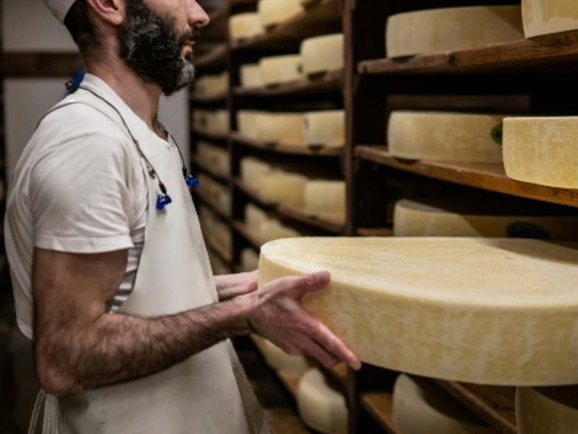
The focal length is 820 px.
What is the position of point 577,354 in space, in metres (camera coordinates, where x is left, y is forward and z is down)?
(-0.42, 1.19, 0.20)

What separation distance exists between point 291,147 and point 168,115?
15.9ft

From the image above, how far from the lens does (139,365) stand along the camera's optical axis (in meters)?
1.47

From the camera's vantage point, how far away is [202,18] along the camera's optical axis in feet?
5.73

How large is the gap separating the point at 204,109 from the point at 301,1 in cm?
458

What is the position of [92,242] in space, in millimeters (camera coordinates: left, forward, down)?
(329, 1390, 43)

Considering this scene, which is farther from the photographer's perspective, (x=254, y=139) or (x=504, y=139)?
(x=254, y=139)

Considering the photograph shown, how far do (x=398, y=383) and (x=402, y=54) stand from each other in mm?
958

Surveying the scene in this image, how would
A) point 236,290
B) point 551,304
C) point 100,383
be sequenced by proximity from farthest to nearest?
point 236,290
point 100,383
point 551,304

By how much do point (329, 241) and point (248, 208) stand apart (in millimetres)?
3289

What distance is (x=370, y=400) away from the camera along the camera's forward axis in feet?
9.16

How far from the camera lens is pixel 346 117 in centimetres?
273

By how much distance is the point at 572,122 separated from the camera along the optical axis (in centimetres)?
135

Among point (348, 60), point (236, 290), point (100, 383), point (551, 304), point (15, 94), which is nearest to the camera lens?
point (551, 304)

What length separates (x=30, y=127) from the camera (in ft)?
26.7

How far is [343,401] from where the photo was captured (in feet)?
10.5

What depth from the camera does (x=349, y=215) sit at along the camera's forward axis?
2.76m

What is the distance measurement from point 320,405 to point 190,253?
5.95 ft

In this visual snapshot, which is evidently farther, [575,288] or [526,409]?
[526,409]

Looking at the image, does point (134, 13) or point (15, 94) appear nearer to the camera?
point (134, 13)

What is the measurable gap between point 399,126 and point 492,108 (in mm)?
558

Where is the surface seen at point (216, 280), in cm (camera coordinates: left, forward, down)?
(17, 191, 15)

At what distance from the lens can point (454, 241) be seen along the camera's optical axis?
1675 millimetres
